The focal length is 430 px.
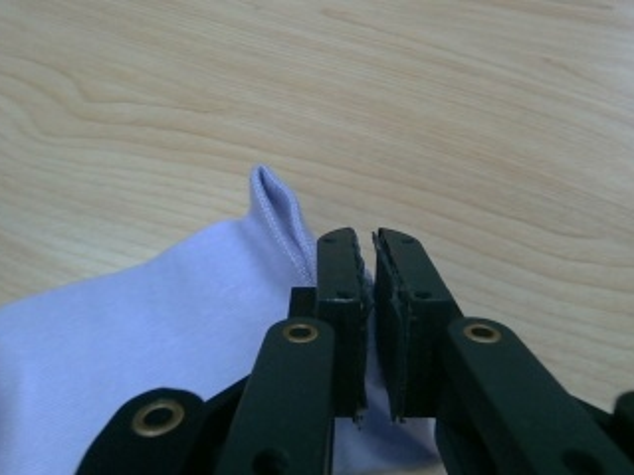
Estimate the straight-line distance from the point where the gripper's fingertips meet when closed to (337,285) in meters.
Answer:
0.033

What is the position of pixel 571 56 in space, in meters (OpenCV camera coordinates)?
(0.121, -0.086, 0.199)

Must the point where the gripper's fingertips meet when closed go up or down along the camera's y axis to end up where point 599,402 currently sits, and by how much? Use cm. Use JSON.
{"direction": "down", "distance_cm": 4.0}

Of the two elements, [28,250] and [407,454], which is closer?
[407,454]

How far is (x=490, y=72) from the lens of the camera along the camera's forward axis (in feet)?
0.643

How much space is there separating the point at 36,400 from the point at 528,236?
16.4cm

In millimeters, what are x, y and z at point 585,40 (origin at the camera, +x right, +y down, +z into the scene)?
(131, -96, 205)

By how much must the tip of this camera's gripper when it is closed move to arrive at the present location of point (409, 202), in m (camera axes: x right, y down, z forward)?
(0.022, -0.019, 0.047)

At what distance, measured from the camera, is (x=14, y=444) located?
0.120 metres

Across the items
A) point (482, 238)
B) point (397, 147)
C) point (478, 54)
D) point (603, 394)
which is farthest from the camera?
point (478, 54)

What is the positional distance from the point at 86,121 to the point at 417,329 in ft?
0.599

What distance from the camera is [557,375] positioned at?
123mm

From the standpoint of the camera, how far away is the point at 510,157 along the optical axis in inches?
6.62

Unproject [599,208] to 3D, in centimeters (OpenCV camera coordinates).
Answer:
(10.2, -1.0, 15.2)

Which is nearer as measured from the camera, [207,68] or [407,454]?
[407,454]

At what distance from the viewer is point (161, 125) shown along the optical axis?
0.622ft

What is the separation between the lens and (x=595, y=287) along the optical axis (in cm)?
13.6

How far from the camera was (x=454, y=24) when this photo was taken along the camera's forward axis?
8.57 inches

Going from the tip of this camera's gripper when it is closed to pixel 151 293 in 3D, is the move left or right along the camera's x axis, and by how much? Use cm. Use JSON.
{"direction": "left", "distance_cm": 6.4}

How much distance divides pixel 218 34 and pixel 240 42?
1.5cm

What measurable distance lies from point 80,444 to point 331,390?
0.096m

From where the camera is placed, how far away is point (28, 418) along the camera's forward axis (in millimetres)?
123

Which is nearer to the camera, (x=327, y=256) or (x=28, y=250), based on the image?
(x=327, y=256)

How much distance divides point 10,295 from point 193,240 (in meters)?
0.064

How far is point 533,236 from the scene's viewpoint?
148 mm

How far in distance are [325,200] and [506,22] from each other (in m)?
0.145

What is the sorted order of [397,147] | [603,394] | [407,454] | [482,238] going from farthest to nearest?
1. [397,147]
2. [482,238]
3. [603,394]
4. [407,454]
